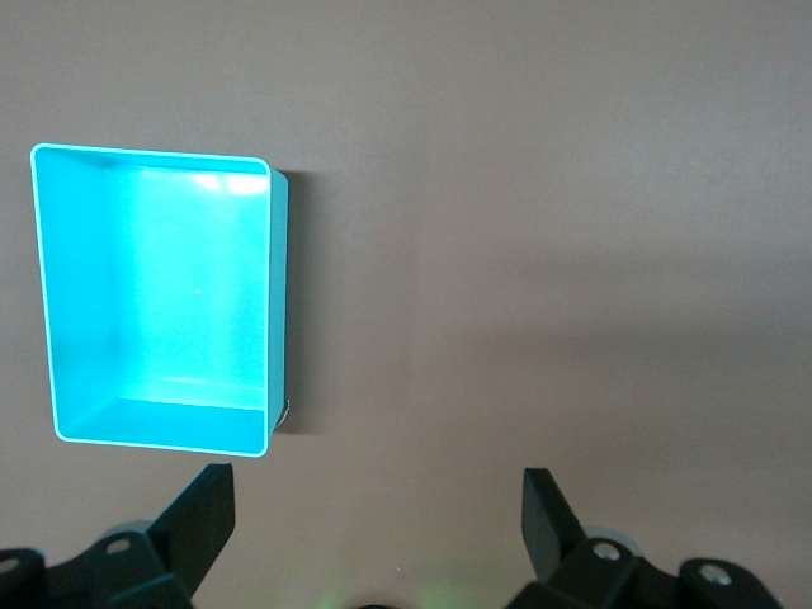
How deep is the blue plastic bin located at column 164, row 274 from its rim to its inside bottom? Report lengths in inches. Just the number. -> 4.0
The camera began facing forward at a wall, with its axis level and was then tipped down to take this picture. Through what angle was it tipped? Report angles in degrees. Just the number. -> 79
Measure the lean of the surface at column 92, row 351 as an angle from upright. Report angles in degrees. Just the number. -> 3
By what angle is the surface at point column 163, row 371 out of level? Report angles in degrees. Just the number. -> 0
